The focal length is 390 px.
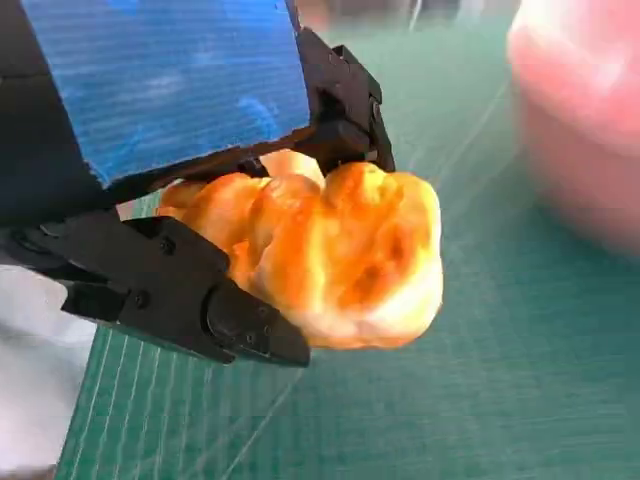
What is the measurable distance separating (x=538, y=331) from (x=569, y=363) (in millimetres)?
18

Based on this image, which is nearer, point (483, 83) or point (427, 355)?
point (427, 355)

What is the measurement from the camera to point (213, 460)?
0.549 feet

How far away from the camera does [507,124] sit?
0.285 metres

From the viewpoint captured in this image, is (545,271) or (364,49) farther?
(364,49)

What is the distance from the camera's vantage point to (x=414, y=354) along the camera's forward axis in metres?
0.187

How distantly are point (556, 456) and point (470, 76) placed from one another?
11.24 inches

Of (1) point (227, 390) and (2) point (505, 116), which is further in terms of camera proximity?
(2) point (505, 116)

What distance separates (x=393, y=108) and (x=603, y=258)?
0.592 feet

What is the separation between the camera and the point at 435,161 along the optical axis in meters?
0.269

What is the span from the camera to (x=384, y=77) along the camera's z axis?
0.340 m

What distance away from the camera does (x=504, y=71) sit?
32.8 centimetres

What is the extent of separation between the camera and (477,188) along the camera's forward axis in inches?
9.80

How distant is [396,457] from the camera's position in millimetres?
160

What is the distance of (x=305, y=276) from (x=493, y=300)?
0.421 ft

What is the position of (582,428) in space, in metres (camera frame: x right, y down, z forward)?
(0.109, 0.077, 0.160)

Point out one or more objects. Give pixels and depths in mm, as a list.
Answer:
- bread roll (340,249): 118 mm

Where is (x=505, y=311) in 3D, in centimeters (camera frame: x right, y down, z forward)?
(9.4, 3.5, 19.5)
